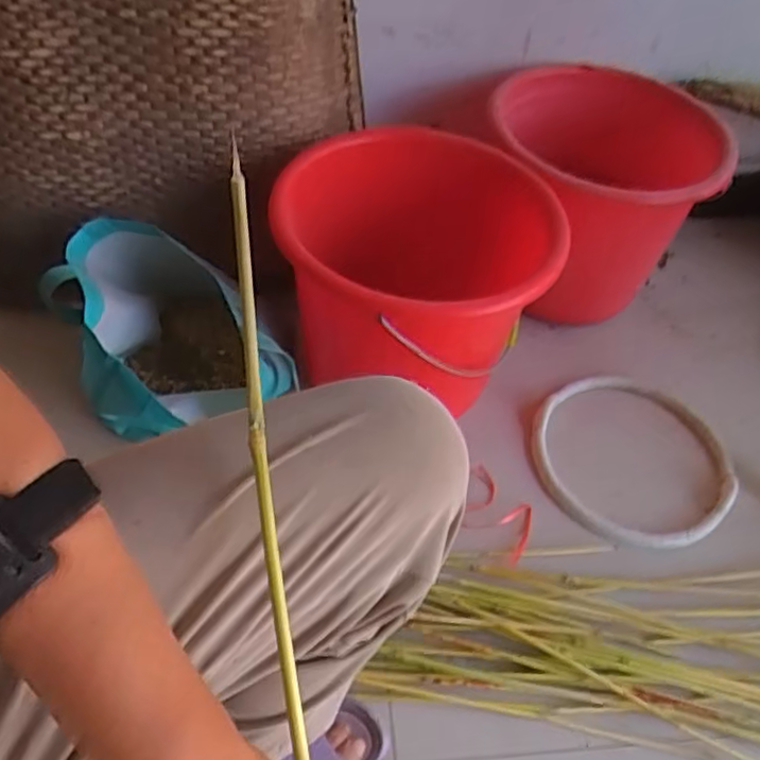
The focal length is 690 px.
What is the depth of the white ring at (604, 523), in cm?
92.3
